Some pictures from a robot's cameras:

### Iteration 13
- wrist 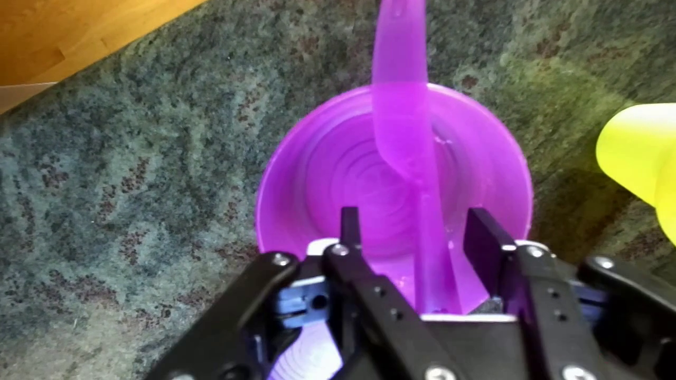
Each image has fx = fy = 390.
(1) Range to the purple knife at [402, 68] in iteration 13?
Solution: 0.142 m

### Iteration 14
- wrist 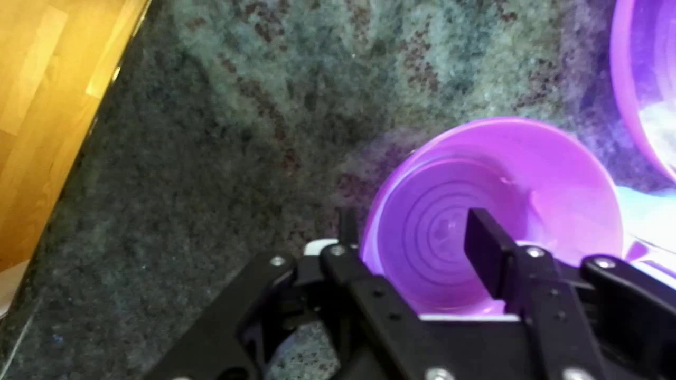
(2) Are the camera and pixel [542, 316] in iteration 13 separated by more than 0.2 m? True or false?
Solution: False
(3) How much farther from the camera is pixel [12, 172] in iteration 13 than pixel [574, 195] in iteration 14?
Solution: 0.107 m
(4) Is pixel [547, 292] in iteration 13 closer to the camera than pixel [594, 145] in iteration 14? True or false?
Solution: True
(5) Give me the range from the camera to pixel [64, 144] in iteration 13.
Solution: 0.285 m
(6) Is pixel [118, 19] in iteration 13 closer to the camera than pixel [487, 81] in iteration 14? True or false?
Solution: False
